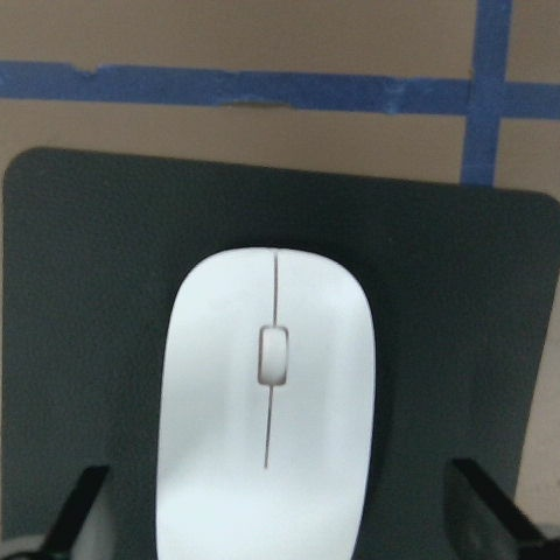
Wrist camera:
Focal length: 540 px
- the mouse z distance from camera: 14 cm
